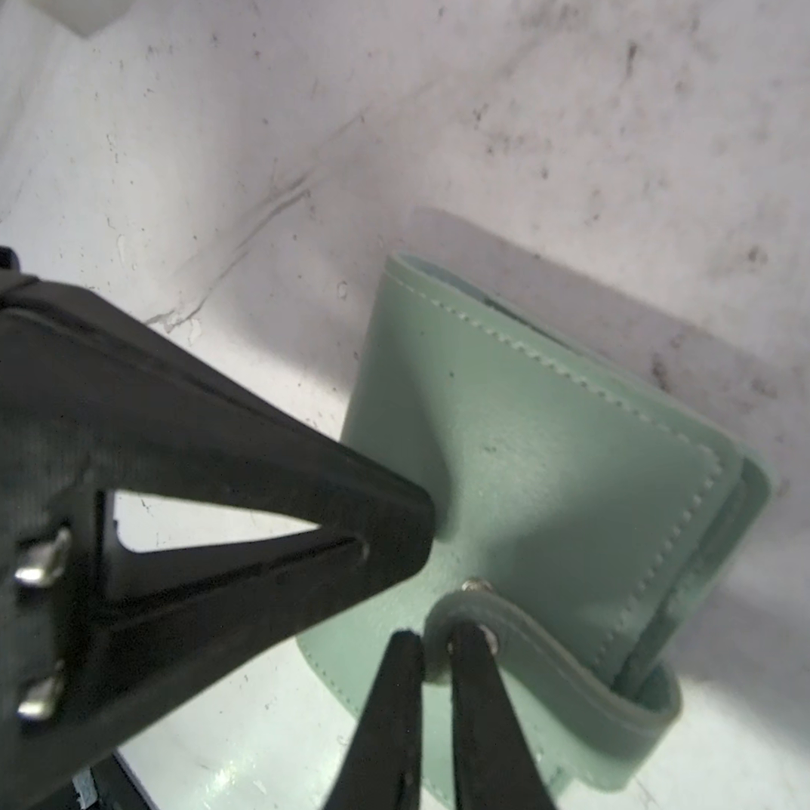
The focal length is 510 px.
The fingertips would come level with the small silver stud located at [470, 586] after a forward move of 12mm.
